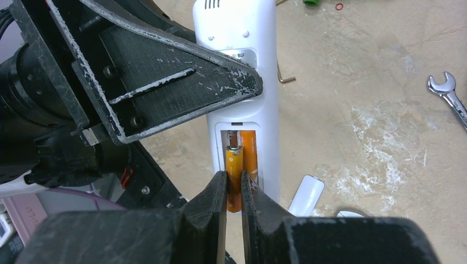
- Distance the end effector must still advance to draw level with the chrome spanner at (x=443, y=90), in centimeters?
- 12.9 centimeters.
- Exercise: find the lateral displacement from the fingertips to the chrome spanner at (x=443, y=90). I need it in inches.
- Right: 8.9 inches.
